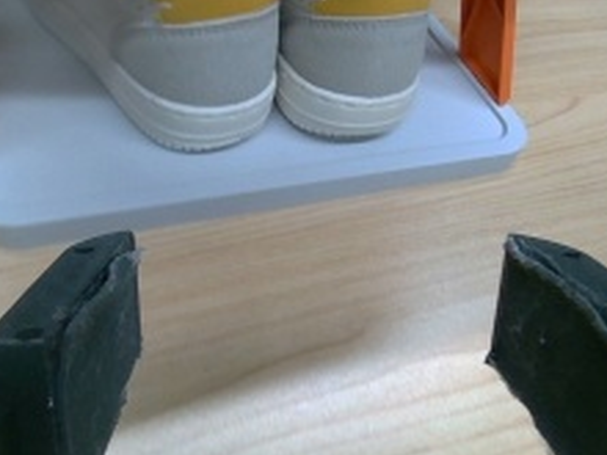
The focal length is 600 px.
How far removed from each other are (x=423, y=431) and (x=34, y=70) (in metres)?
0.20

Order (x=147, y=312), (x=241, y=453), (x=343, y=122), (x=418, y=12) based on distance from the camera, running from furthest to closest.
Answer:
(x=343, y=122) → (x=418, y=12) → (x=147, y=312) → (x=241, y=453)

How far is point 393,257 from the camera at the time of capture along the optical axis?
0.23 m

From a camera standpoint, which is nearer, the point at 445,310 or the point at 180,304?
the point at 180,304

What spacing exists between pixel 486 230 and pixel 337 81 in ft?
0.29

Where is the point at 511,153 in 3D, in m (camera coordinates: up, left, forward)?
(0.033, -0.092, 0.274)

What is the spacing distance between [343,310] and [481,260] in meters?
0.07

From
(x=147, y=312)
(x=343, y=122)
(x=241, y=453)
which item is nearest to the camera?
(x=241, y=453)

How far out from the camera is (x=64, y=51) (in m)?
0.25

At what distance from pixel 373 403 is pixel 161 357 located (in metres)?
0.07

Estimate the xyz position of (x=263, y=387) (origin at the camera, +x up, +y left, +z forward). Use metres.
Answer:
(-0.051, 0.013, 0.187)

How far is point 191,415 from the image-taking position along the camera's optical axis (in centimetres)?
17.6

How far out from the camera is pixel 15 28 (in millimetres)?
253

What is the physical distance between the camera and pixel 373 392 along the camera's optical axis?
7.70 inches

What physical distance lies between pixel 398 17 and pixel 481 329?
116 mm

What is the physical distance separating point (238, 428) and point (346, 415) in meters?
0.04

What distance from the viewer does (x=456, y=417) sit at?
19.7 cm

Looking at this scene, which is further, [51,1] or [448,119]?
[448,119]

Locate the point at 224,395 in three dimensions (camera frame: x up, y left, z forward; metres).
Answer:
(-0.052, 0.024, 0.183)

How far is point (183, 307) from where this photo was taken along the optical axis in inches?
7.81

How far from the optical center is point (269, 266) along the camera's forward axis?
217 mm

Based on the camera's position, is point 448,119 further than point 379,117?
Yes

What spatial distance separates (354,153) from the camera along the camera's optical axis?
0.25m
